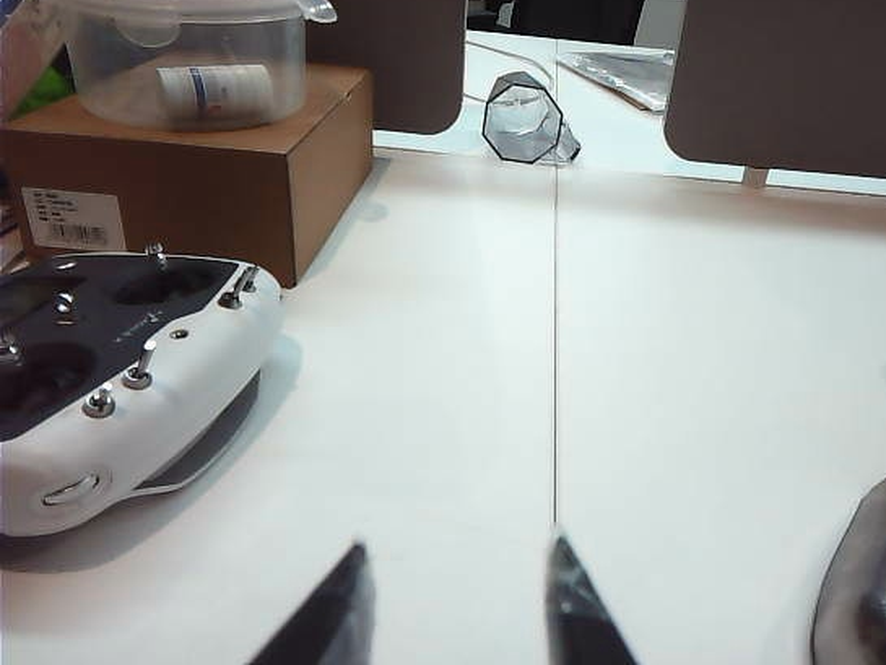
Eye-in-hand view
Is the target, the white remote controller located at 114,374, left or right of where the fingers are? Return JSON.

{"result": "left"}

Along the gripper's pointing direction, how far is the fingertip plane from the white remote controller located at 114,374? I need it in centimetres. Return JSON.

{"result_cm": 17.3}

